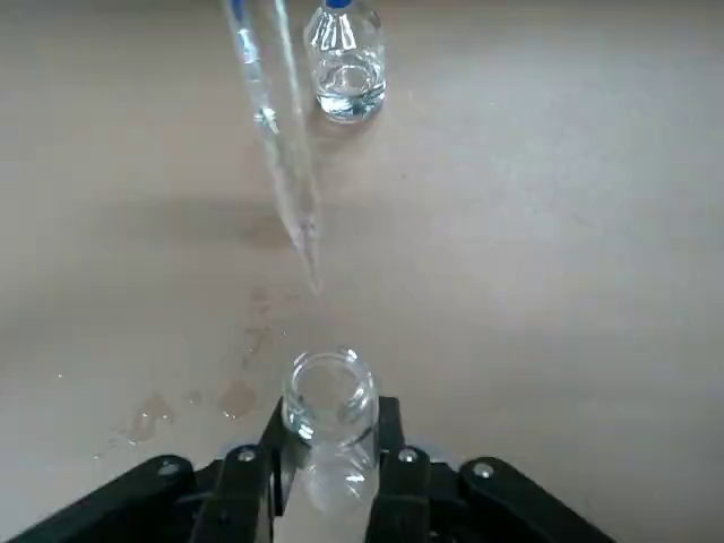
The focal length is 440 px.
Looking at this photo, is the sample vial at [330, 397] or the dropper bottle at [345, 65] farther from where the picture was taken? The dropper bottle sits farther back.
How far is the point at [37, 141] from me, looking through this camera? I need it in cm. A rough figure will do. That's 38 cm.
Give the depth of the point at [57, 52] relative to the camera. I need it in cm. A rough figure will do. The camera is 42 cm from the point at [57, 52].
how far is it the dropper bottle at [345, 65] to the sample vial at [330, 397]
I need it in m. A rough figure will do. approx 0.27 m
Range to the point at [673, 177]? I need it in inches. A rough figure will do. 12 in, roughly.
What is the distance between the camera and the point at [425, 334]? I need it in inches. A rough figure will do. That's 11 in.
